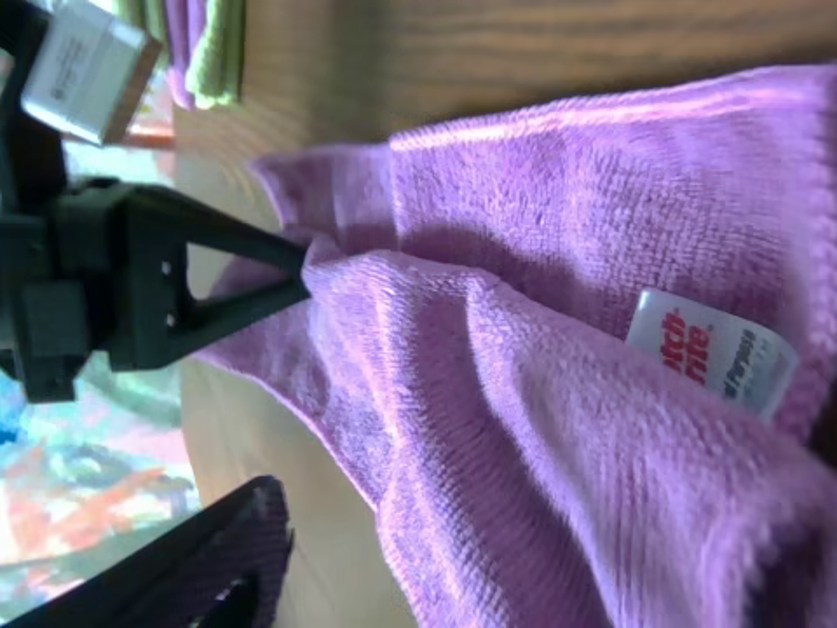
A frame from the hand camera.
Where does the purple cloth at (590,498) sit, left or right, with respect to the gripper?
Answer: right
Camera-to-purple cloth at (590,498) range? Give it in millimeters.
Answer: 98
